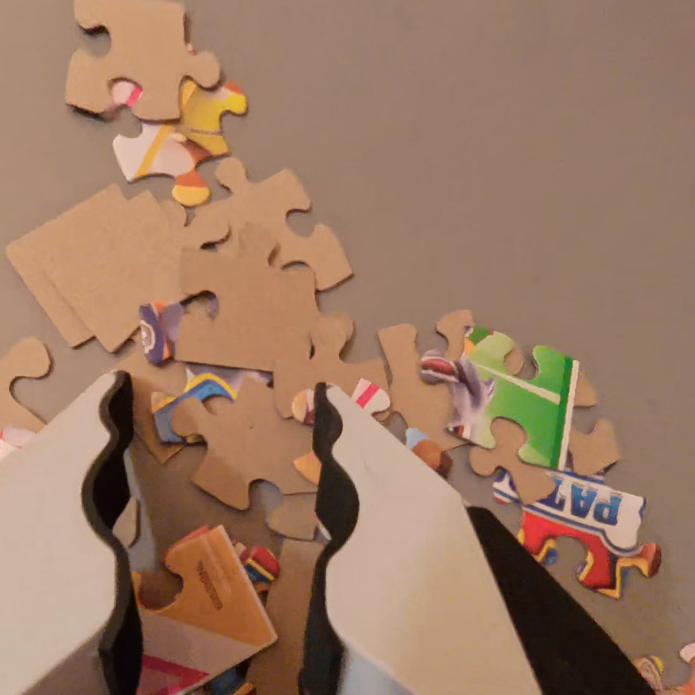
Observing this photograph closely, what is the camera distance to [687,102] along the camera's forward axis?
0.793 ft

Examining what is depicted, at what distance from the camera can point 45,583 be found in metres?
0.066

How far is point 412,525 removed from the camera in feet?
0.292

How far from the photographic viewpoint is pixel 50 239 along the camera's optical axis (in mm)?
148

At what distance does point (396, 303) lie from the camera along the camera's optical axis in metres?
0.181

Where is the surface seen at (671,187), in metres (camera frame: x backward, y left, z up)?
(-0.229, -0.105, 0.049)

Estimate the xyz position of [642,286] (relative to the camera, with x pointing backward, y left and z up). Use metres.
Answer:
(-0.213, -0.093, 0.016)

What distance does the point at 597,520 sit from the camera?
183 mm

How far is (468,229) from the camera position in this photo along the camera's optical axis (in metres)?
0.197

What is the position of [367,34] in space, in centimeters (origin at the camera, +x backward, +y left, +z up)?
(-20.5, -0.2, 9.7)

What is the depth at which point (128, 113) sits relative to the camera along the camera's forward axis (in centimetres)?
16.8

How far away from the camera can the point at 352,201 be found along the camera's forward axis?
186 mm
